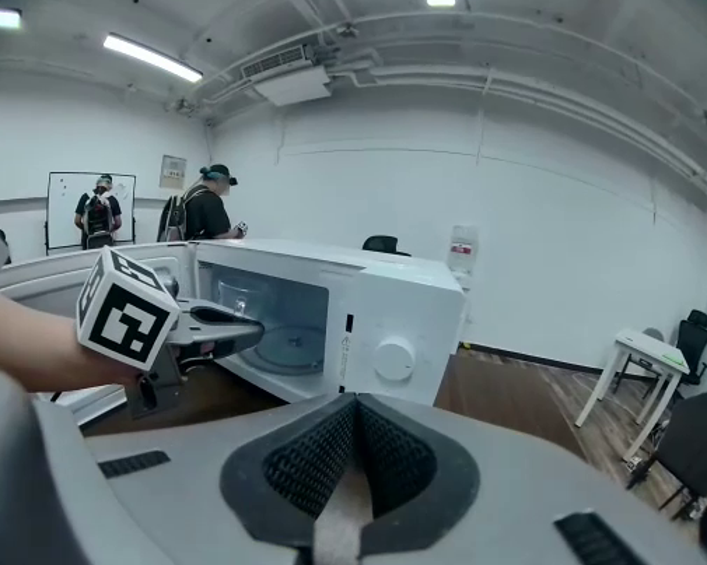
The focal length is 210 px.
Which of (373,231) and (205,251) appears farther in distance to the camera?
(373,231)

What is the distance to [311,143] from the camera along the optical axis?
262.9cm

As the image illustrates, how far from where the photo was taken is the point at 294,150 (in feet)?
8.963

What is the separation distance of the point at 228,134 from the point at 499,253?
4.682 meters

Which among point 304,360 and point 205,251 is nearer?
point 205,251

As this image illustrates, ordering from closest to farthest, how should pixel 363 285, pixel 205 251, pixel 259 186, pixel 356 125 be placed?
pixel 363 285, pixel 205 251, pixel 356 125, pixel 259 186

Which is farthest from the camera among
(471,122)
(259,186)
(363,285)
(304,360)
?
(259,186)

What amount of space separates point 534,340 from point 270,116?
4.830 metres

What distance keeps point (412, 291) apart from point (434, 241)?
2270 millimetres

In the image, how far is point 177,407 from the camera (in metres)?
0.256

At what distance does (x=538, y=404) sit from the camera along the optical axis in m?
0.334

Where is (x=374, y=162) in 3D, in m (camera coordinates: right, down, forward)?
(0.245, -1.442, 2.368)

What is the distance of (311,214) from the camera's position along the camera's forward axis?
2753 millimetres

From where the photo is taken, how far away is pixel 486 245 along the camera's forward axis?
202.8 centimetres

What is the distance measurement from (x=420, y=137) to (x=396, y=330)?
270.1 cm

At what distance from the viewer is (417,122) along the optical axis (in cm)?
211.4

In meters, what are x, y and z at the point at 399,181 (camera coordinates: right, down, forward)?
(0.524, -1.172, 2.290)

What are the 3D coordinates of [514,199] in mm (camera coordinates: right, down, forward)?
(1701, -911, 1856)

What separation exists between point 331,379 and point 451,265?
2.128 m

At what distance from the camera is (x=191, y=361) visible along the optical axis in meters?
0.178

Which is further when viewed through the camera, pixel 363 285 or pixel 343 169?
pixel 343 169

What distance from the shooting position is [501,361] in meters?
1.958

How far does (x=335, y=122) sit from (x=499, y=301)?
301.3 centimetres
